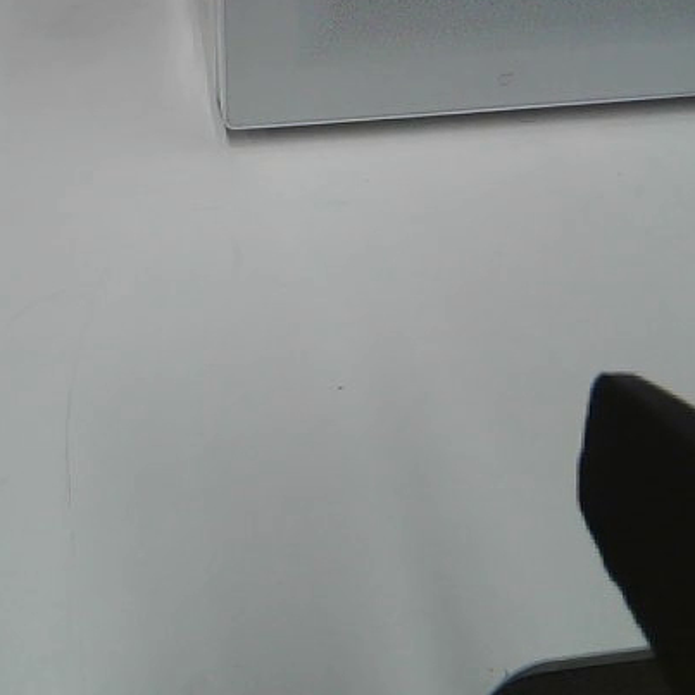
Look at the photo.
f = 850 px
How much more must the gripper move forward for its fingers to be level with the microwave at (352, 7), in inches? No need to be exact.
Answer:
roughly 16 inches
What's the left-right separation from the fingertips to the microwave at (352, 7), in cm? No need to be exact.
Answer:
6 centimetres right
